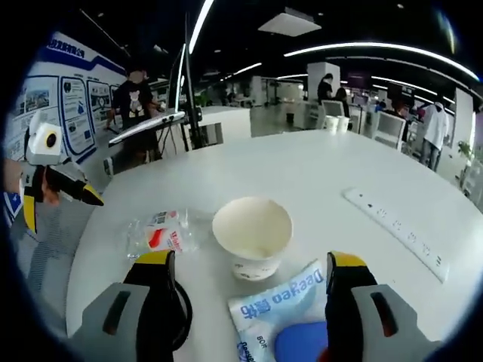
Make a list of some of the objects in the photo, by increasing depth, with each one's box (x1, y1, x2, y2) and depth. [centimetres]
- clear plastic wrapper: [126, 209, 214, 259]; 16.6 cm
- computer monitor: [166, 46, 185, 112]; 45.2 cm
- white paper cup: [325, 115, 339, 133]; 67.4 cm
- white paper cup: [337, 116, 349, 133]; 70.1 cm
- computer monitor: [346, 71, 371, 89]; 196.6 cm
- computer monitor: [321, 100, 344, 116]; 212.4 cm
- white chair: [316, 100, 344, 129]; 214.6 cm
- computer monitor: [353, 94, 368, 106]; 223.2 cm

